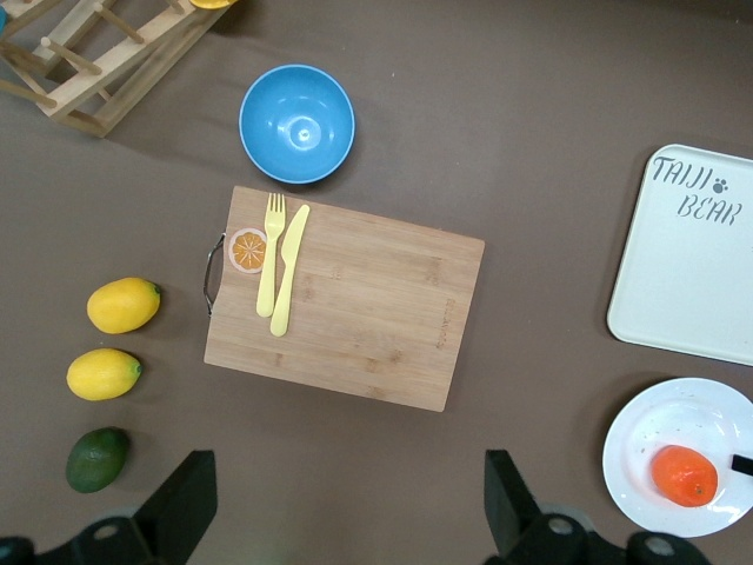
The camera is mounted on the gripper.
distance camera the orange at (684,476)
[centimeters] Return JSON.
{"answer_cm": 59.1}
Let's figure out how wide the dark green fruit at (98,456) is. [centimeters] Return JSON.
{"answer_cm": 6.6}
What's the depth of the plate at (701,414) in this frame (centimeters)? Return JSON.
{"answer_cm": 63.1}
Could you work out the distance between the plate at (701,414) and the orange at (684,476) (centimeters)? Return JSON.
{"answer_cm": 9.4}
